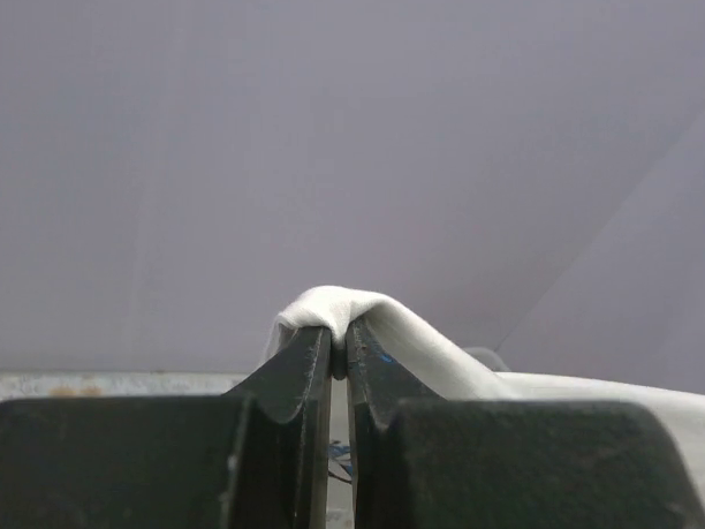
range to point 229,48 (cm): 50.9
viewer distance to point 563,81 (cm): 65.9
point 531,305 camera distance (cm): 102.4
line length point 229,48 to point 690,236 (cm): 78.1
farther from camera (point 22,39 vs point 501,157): point 501,157
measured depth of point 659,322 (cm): 79.4
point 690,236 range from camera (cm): 76.5
